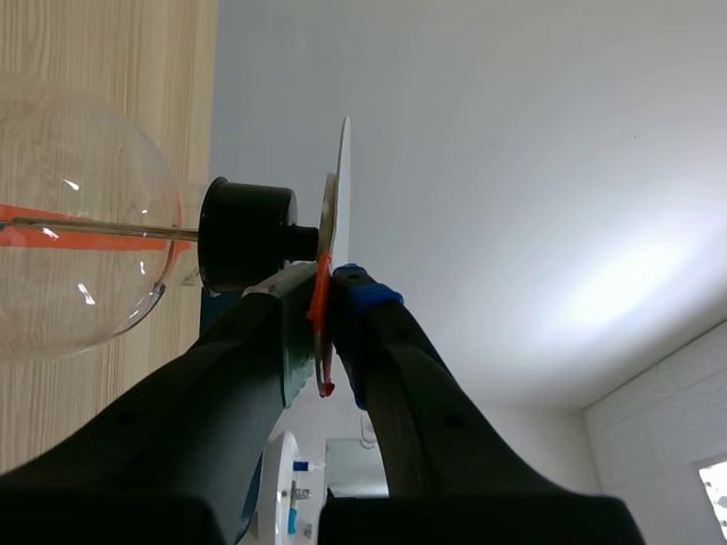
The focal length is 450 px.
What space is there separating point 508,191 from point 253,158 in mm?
712

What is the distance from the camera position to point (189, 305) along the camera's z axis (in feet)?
1.577

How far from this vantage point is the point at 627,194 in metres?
1.282

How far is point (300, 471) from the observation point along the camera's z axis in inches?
97.74

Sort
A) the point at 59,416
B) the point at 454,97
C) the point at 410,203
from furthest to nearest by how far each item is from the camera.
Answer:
the point at 410,203, the point at 454,97, the point at 59,416

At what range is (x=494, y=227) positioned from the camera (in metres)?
1.406

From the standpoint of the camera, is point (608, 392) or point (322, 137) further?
point (608, 392)

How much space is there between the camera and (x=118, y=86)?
301 millimetres

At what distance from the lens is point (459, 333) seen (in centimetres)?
203.2

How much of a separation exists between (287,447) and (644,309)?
1.803m

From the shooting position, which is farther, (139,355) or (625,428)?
(625,428)

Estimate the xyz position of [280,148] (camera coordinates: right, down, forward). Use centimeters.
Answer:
(-22.9, -31.0, 113.1)

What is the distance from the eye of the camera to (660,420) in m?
2.194

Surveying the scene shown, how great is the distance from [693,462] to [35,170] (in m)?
2.592

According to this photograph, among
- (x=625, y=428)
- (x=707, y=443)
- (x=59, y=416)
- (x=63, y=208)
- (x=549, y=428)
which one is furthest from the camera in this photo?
(x=549, y=428)

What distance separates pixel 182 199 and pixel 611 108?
1167 millimetres

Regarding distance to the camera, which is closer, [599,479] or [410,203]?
[410,203]

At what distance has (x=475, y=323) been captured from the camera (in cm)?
194.1

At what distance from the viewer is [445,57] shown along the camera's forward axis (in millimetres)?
938

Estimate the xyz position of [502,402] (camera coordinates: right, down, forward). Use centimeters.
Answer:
(82.8, 83.0, 277.2)

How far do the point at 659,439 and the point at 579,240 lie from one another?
1.424 m

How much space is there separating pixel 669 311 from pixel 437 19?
160.7 centimetres

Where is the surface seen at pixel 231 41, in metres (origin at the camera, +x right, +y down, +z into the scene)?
(-0.280, -0.462, 0.889)
